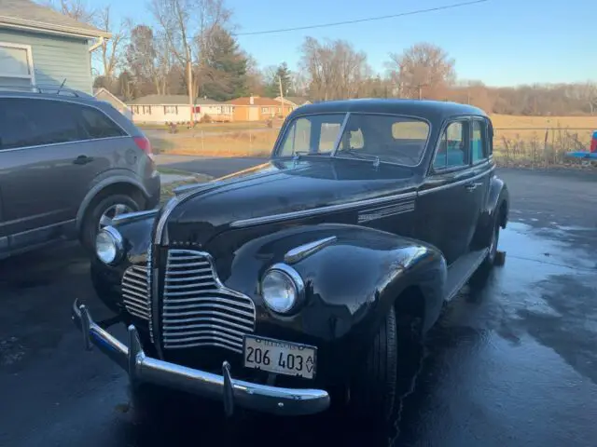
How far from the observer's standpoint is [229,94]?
257 feet

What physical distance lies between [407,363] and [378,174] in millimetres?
1386

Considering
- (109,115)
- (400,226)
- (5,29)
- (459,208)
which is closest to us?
(400,226)

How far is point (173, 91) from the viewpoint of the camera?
7881cm

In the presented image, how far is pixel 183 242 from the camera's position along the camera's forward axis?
2750 millimetres

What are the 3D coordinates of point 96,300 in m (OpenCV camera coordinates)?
(-1.89, 0.72, 4.95)

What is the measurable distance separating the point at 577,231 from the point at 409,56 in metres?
41.3

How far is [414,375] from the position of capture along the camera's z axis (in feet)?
11.9

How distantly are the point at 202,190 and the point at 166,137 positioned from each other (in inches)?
1470

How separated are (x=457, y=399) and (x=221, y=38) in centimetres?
6426

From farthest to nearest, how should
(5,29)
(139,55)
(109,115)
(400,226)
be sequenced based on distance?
(139,55) > (5,29) > (109,115) > (400,226)

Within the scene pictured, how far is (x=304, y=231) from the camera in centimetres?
300

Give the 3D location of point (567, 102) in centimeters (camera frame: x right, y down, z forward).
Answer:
(2805, -1259, 5500)

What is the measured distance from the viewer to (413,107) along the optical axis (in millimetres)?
4441

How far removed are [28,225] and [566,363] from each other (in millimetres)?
5073

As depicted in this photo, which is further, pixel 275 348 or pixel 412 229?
pixel 412 229

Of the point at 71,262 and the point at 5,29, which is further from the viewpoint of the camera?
the point at 5,29

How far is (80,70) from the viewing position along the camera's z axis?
1401cm

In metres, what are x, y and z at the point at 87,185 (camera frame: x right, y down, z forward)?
(-2.34, -0.42, 5.85)

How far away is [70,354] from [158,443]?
1406mm

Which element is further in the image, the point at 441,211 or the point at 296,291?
the point at 441,211

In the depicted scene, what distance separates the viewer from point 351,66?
72.0 meters

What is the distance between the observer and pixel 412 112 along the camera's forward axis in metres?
4.39
